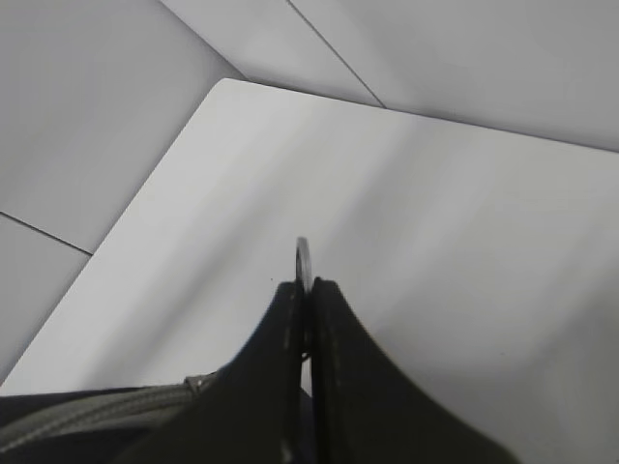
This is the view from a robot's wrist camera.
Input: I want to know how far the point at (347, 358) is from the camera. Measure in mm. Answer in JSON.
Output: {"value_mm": 82}
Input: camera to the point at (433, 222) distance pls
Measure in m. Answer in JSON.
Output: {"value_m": 0.276}
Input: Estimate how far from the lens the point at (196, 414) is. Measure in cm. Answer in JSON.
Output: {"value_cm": 6.6}
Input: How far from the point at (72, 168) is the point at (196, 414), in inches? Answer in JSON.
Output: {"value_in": 27.2}
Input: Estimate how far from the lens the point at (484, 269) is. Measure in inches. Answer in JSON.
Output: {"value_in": 9.4}
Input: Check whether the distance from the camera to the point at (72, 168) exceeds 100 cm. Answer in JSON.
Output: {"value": false}
